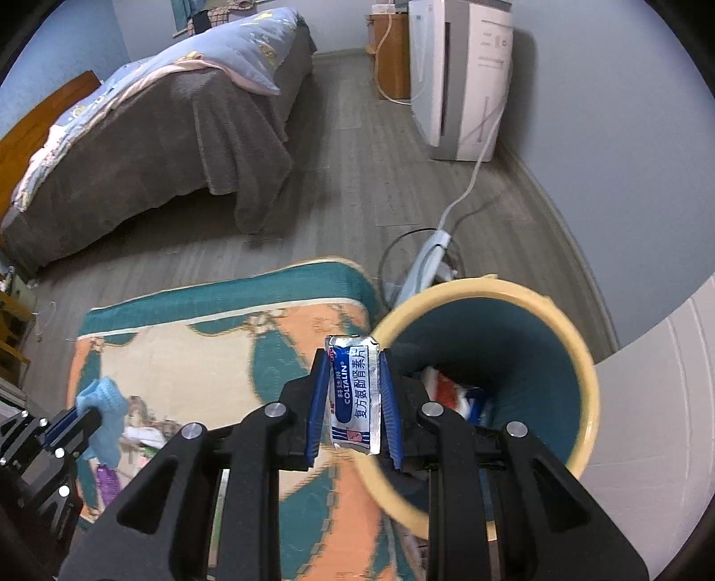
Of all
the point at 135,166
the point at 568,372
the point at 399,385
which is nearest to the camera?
the point at 399,385

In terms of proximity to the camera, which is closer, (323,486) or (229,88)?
(323,486)

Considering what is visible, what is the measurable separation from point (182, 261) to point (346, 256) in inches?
19.40

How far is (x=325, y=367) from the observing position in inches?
4.16

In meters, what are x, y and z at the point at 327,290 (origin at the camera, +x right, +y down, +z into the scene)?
(-0.029, -0.002, 0.308)

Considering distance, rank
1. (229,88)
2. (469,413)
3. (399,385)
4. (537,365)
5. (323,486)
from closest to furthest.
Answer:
(399,385), (323,486), (537,365), (469,413), (229,88)

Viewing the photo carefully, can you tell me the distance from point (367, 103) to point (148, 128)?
1.069 m

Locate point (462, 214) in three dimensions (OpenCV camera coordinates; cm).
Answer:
(29.1, -21.1, 68.0)

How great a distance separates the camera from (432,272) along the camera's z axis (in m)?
0.507

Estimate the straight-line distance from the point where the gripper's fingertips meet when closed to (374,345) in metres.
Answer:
0.020

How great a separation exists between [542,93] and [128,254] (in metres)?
1.432

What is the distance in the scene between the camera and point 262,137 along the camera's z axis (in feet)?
2.028

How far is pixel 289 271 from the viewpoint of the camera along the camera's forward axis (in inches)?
12.78

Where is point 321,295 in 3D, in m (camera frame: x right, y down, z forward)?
(-0.037, 0.003, 0.304)

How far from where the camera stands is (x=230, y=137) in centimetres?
51.0

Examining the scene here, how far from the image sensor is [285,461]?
0.063 m

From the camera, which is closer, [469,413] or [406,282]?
[469,413]

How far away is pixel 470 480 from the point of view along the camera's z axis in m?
0.049

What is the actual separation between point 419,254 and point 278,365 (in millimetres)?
429

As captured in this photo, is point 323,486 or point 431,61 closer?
point 323,486

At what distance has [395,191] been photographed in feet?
2.448

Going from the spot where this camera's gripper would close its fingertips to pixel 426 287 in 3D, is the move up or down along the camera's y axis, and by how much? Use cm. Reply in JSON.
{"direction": "up", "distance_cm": 4.6}

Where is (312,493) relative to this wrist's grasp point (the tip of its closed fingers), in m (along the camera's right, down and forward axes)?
(-0.038, 0.143, 0.068)

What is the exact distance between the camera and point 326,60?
1.985 meters

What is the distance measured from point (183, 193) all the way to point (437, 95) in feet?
2.557

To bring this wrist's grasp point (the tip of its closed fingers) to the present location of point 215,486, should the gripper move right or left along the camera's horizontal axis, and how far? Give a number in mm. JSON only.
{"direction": "left", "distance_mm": 41}

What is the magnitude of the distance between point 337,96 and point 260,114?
3.045 feet
